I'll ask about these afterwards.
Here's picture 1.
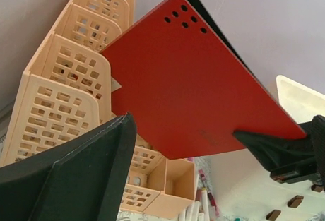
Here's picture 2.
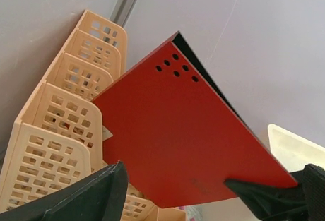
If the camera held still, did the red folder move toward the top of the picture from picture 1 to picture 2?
no
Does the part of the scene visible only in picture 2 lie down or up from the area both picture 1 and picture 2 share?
up
